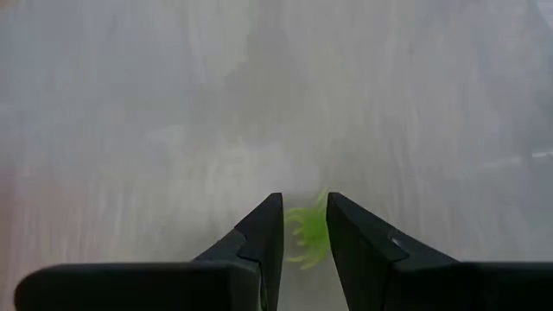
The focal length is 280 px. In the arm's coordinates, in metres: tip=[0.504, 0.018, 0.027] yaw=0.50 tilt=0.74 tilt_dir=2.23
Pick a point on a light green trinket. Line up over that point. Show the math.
Light green trinket: at (304, 242)
Going straight down, the gripper lands at: (306, 210)
Error right in the image ≈ -0.001 m
Error up in the image ≈ -0.013 m
Image right, in the arm's axes = (cos(yaw), sin(yaw)) = (cos(0.50), sin(0.50)) = (0.878, 0.479)
Image up, in the arm's axes = (-sin(yaw), cos(yaw)) = (-0.479, 0.878)
Move = error right * image right + error up * image up = -0.001 * (0.878, 0.479) + (-0.013) * (-0.479, 0.878) = (0.005, -0.012) m
Goal = tip + move = (0.504, 0.018) + (0.005, -0.012) = (0.509, 0.006) m
Length of the move = sqrt(0.005^2 + (-0.012)^2) = 0.013 m
Lined up already (within 0.02 m)? 0.013 < 0.02, so yes
